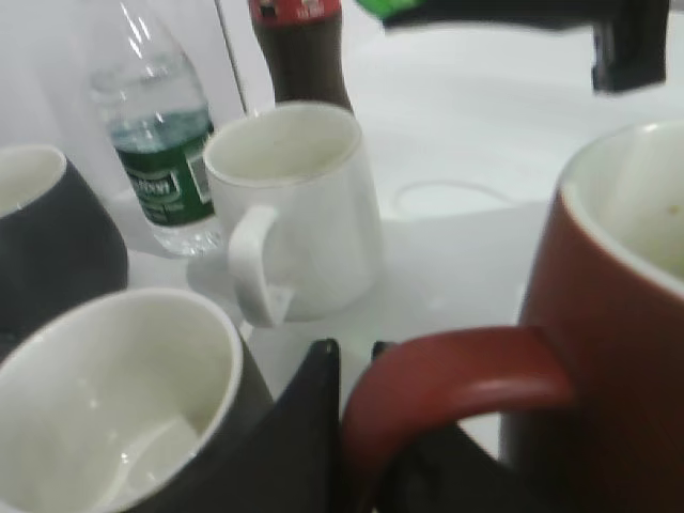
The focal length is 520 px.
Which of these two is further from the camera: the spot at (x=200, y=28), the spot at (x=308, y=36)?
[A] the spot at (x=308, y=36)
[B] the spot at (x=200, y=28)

[B]

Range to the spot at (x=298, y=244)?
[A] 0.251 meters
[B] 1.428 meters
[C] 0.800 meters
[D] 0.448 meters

[A]

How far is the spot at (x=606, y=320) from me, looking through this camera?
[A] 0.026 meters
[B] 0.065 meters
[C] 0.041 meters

[B]

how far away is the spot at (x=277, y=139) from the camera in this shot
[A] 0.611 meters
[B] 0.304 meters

[B]

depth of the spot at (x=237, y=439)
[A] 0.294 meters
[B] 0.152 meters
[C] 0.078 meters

[B]

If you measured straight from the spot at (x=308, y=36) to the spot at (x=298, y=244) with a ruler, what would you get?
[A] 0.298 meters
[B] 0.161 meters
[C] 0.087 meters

[B]

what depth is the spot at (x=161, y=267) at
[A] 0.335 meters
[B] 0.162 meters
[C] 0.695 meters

[A]

